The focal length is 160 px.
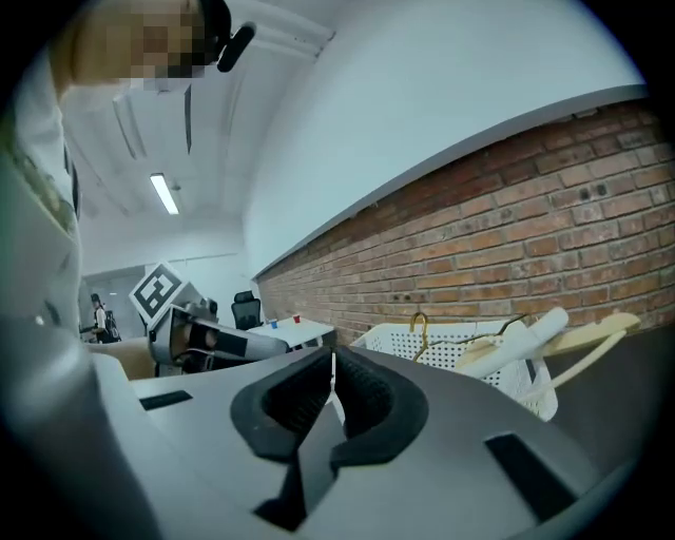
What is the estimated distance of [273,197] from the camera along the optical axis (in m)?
1.48

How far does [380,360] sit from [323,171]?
0.93 meters

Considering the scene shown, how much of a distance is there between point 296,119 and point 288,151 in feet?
0.86

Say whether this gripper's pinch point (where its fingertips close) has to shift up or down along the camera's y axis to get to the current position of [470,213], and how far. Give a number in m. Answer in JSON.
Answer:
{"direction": "up", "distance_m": 0.234}

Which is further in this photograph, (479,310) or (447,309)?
(447,309)

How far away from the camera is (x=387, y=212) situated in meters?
0.70

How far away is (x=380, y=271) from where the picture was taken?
0.79 meters

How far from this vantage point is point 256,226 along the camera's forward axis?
219.7cm

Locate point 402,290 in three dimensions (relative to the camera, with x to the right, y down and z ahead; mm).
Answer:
(311, 109, 695)

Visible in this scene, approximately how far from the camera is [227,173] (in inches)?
87.20

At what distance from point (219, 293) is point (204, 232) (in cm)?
147.5

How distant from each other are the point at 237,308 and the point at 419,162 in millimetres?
2695

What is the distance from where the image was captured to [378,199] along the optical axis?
669 millimetres

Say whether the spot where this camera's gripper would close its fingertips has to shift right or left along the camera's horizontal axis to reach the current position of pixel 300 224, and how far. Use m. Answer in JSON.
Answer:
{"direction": "left", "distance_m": 0.237}

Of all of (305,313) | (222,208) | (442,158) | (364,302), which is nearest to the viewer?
(442,158)

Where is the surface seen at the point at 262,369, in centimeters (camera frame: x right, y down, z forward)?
(-3.7, 5.2, 6.8)

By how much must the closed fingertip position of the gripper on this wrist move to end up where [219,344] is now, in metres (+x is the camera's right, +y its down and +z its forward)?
(-0.111, 0.027, 0.028)

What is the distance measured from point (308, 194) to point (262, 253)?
145.9cm

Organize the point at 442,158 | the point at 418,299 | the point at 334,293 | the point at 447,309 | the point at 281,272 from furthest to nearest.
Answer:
1. the point at 281,272
2. the point at 334,293
3. the point at 418,299
4. the point at 447,309
5. the point at 442,158

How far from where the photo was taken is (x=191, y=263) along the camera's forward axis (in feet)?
9.38

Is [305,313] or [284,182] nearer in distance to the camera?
[284,182]

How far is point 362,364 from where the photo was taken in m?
0.08

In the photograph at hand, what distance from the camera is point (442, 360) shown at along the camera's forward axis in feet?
1.04

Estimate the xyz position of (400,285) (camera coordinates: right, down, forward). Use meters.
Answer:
(0.303, 0.086, 0.701)

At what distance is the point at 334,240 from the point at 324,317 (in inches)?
25.53

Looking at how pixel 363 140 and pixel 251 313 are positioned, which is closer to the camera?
pixel 363 140

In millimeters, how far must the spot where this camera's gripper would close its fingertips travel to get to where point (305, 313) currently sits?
1556
